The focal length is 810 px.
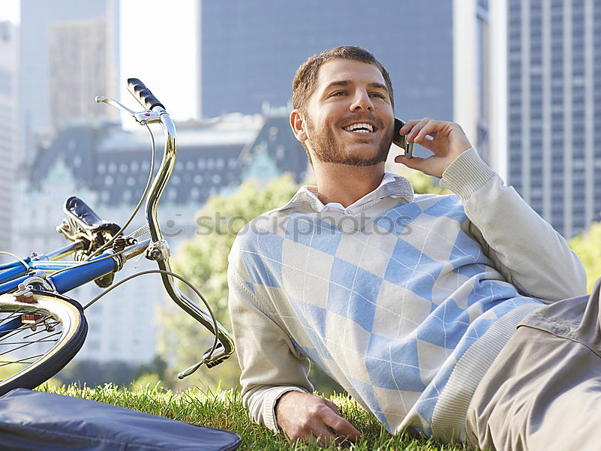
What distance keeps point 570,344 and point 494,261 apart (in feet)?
1.94

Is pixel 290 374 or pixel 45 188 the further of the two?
pixel 45 188

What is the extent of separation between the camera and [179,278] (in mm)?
2569

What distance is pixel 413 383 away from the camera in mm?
2314

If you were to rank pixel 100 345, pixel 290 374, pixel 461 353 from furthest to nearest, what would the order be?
pixel 100 345 → pixel 290 374 → pixel 461 353

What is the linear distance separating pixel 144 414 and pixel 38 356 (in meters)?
0.38

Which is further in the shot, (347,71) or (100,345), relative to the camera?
(100,345)

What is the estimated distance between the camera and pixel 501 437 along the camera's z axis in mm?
2012

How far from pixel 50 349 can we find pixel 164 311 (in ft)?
80.2

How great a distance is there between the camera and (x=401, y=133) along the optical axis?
9.02 feet

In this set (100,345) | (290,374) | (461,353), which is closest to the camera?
(461,353)

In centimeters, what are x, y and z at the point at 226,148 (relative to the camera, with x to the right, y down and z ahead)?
(-697, -718, 7565)

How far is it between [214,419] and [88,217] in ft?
2.67

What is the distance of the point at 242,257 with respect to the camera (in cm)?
271

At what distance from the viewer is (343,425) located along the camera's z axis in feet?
7.55

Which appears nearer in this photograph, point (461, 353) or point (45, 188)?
point (461, 353)

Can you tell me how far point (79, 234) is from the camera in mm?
2773

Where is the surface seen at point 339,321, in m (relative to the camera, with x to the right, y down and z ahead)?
(0.12, 0.29, 2.48)

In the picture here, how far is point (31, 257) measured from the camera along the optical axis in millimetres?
2766

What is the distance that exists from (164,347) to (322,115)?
24019mm

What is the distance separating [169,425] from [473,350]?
2.75 ft

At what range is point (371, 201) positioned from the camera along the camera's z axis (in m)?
2.68

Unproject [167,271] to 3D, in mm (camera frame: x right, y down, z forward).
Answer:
(-417, 144, 2529)
